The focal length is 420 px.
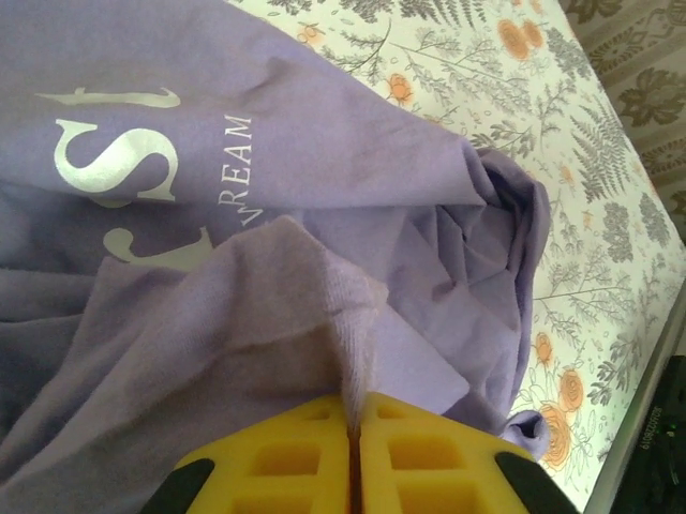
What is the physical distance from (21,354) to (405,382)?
11.2cm

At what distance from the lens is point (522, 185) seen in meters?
0.230

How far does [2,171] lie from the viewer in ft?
0.361

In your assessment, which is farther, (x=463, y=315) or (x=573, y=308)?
(x=573, y=308)

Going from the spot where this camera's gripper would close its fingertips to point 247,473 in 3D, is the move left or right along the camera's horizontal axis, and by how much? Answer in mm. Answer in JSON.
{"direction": "left", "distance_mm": 17}

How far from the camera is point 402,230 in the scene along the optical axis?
0.180m

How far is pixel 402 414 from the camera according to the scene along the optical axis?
0.078m

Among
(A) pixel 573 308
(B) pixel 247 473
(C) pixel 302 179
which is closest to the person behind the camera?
(B) pixel 247 473

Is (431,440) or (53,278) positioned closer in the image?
(431,440)

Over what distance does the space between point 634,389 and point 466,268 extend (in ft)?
0.788

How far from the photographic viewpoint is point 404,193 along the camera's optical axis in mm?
167

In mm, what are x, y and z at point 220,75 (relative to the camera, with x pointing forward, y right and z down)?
(162, -49, -71)

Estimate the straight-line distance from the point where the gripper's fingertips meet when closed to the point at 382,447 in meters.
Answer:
0.027

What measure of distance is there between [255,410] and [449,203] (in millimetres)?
127

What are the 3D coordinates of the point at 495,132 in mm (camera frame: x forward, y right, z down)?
(321, 115, -97)

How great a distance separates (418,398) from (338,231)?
0.068 m

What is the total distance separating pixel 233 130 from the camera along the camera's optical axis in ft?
0.457

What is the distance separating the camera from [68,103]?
121 mm

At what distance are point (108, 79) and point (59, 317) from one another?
7.9cm

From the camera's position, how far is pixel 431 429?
72 millimetres

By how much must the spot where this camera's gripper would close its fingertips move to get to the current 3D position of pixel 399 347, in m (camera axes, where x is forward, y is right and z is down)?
(0.048, 0.016, -0.004)

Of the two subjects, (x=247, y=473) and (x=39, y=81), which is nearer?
(x=247, y=473)

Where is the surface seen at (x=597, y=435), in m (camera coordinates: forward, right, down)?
(0.297, 0.181, 0.128)

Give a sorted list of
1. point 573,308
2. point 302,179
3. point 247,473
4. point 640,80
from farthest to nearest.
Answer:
1. point 640,80
2. point 573,308
3. point 302,179
4. point 247,473

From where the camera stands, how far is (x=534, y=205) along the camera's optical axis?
22.7 cm

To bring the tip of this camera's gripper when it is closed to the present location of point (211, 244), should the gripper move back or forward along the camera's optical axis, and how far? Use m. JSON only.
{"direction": "forward", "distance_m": 0.052}

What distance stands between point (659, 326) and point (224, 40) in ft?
1.447
